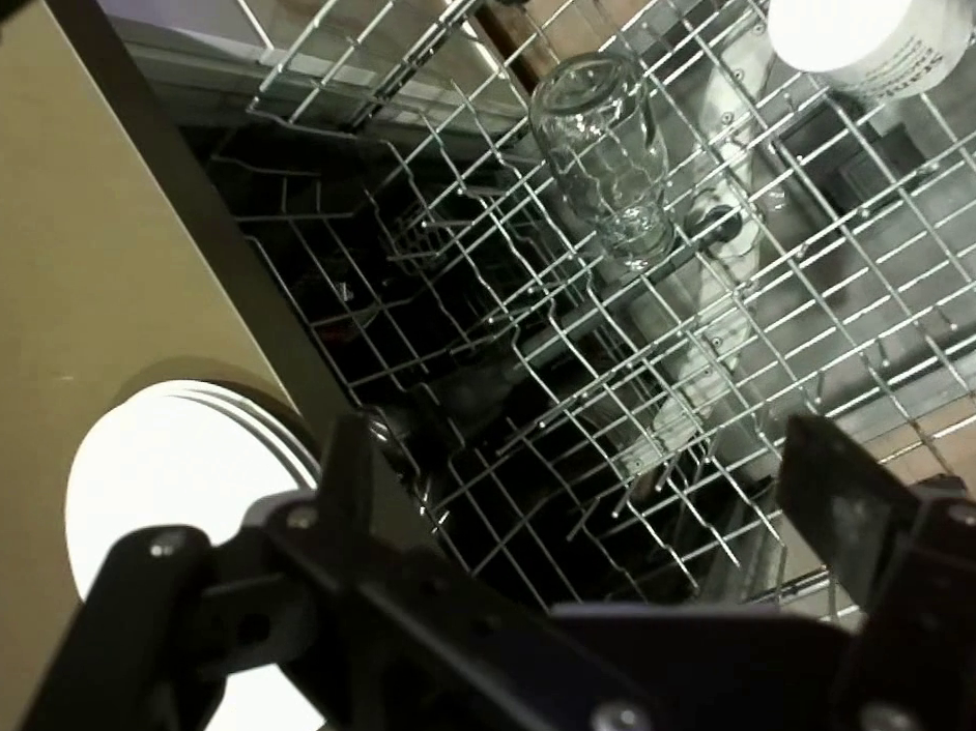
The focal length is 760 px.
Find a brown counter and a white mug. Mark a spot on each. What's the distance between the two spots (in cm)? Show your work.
Brown counter: at (11, 249), depth ~ 48.3 cm
White mug: at (870, 42), depth ~ 42.2 cm
Gap in the image plane ~ 52.1 cm
Depth gap = 48.3 - 42.2 = 6.1 cm
Straight-line distance = sqrt(gap in the image plane**2 + depth gap**2) = sqrt(52.1**2 + 6.1**2) = 52.5 cm
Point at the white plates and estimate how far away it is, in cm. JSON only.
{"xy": [176, 477], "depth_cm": 40.7}
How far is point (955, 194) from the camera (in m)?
0.51
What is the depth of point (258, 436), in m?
0.37
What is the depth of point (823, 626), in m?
0.10
